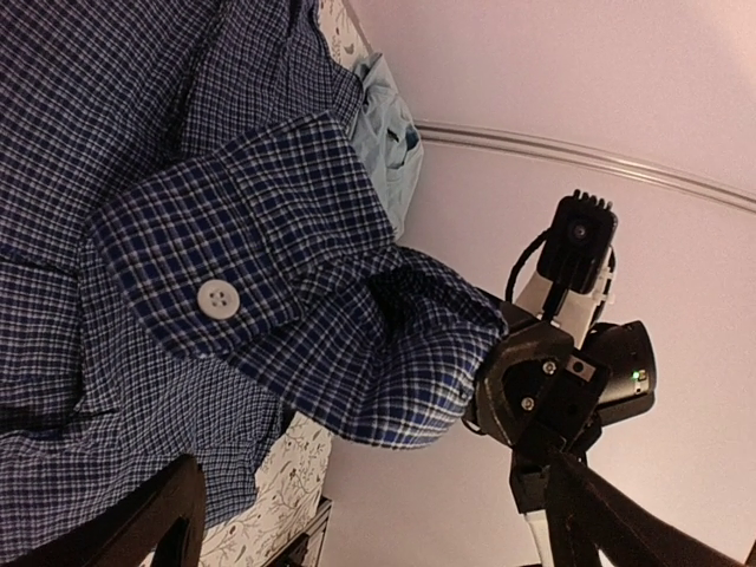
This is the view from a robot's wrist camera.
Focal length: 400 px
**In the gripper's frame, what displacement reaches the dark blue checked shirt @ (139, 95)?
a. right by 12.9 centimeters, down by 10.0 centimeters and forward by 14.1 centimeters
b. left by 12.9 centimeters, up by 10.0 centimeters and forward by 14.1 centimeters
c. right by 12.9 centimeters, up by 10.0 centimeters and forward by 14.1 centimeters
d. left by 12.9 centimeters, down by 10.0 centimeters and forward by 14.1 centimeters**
b. left by 12.9 centimeters, up by 10.0 centimeters and forward by 14.1 centimeters

